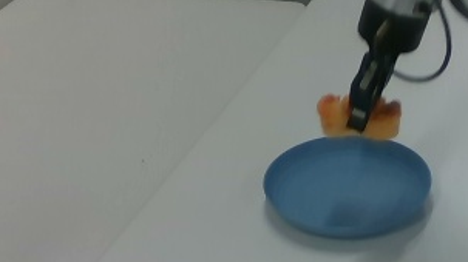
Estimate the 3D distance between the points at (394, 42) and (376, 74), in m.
0.045
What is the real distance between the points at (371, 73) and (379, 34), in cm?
4.5
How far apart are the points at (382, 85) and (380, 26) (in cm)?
8.3
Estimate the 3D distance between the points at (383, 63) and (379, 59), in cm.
0.8
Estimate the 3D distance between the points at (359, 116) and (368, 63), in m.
0.085
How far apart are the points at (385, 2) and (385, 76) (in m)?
0.104
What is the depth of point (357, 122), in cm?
113.9
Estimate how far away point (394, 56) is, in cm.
110.2
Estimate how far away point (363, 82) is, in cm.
106.0
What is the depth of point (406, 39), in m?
1.044
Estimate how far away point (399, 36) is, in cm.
103.9
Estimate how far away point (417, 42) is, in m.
1.060
